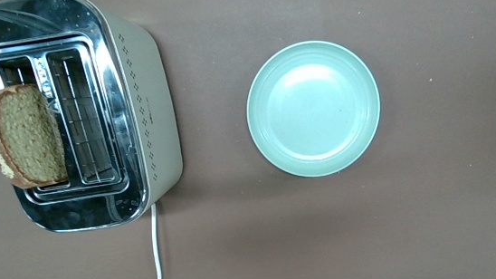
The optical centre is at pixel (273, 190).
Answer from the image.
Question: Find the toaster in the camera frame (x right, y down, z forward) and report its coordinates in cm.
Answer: (-18.4, -13.1, 35.5)

